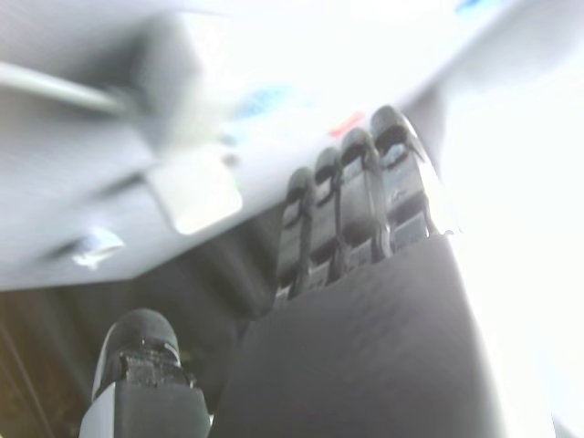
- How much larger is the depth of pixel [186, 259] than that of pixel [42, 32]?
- approx. 22.4 inches
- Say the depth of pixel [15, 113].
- approx. 4.8 inches
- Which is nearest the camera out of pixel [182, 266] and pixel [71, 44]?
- pixel [71, 44]
